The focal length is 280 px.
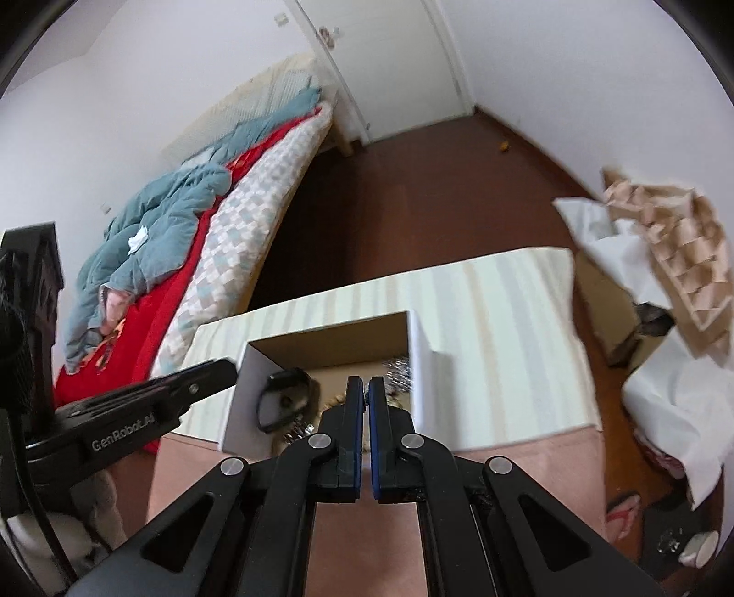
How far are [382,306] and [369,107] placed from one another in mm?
2081

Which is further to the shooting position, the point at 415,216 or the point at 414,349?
the point at 415,216

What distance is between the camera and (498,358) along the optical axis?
23.9cm

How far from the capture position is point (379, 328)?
0.801ft

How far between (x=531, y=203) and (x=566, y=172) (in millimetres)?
257

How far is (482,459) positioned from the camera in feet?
0.635

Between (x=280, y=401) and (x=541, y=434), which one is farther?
(x=280, y=401)

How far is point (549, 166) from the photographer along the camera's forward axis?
99.9 cm

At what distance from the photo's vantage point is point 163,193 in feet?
2.644

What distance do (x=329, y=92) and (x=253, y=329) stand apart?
190.4cm

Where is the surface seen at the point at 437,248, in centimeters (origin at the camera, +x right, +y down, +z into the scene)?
(26.2, -23.1, 98.8)

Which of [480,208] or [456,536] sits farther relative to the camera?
[480,208]

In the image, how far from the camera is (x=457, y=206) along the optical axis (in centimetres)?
109.1

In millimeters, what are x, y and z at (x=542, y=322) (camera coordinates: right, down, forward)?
(174, 10, 239)

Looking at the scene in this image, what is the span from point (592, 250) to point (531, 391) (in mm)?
524

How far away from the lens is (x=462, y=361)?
0.253 metres

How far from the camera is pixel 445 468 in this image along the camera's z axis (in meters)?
0.066
